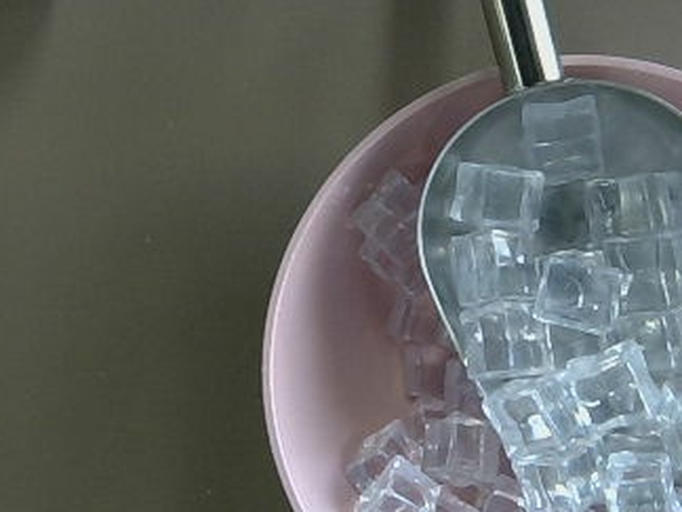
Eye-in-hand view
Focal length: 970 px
> I'd like to know the distance between the spot at column 571, row 420 and the spot at column 51, row 272. Answer in centimeters. A rough figure will do.
23
> From this vantage point, how far off is the spot at column 571, row 420, in centimeters? A rough figure will do.
31
> For this image, determine the depth of the spot at column 51, row 272. Answer in centimeters. A rough figure will do.
43
> Give me the range from the camera to the spot at column 43, row 451. Answer in centimeters. A rough figure will do.
42
> Is the separation between the spot at column 386, row 289 and the camera under 70 centimeters? Write 1 for yes and 0 for no.
1
> how far away is the spot at column 43, row 451 from the spot at column 386, row 289
Answer in centimeters. A rough figure will do.
16
> What's the z-distance of the spot at column 219, row 266 from the camera, in centimeters? A rough figure will do.
42
> Is it more than 80 centimeters from the camera to the spot at column 190, row 489? Write 1 for yes and 0 for no.
0
